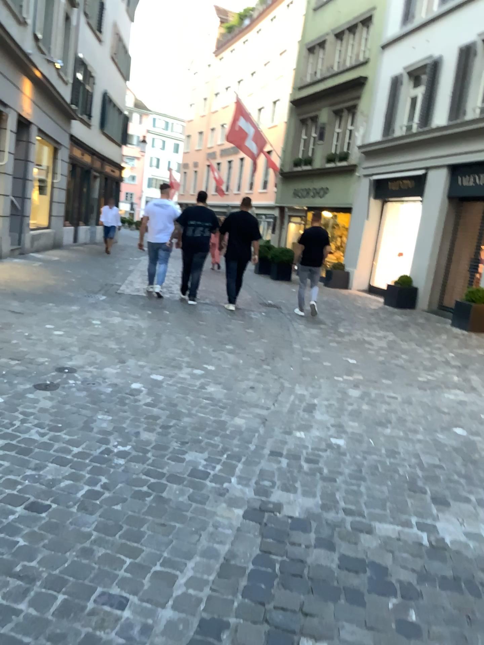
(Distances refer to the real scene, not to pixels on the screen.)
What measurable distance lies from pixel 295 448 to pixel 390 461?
579mm

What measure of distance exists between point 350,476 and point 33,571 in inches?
68.3

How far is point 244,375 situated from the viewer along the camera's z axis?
15.7ft

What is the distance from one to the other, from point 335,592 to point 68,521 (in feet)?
3.52

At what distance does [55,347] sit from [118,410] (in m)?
1.48

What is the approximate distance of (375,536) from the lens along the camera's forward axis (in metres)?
2.38

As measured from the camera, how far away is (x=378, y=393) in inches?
186

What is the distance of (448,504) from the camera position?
2.77 m

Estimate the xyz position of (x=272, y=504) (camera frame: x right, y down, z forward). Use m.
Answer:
(0.15, 0.90, 2.58)

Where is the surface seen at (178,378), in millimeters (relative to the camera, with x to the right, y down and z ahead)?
(-504, 507, 4387)

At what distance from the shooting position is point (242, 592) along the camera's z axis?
1.93 metres

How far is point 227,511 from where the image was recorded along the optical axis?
8.05 feet

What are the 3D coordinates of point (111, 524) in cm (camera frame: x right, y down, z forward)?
(-53, 85, 221)

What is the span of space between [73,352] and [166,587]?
2.99 meters

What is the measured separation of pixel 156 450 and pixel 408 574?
143 cm

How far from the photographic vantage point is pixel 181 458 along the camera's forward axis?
293 cm

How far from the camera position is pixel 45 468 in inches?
101

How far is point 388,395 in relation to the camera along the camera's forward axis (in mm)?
4688
